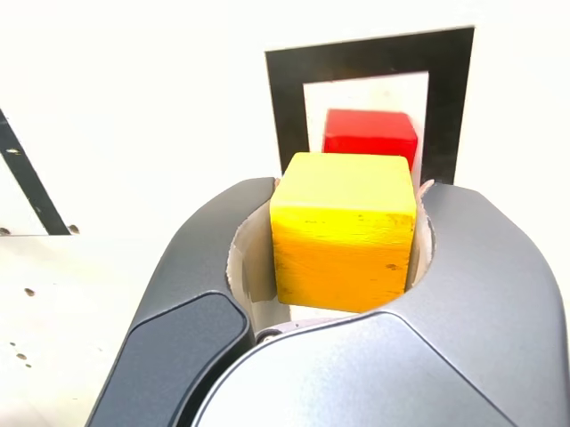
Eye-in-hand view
Q: Suppose scene points in front of the lens get negative z values. Which object's z is the maximum of the two, the red cube at column 353, row 131 or the yellow cube at column 343, row 208?
A: the yellow cube
Q: Sweeping your gaze down the frame from its upper edge, which would you notice first, the red cube at column 353, row 131 or the yellow cube at column 343, row 208?
A: the red cube
Q: In a depth visualization where nearer surfaces are drawn brighter, which would appear brighter, the yellow cube at column 343, row 208 or the red cube at column 353, row 131?
A: the yellow cube
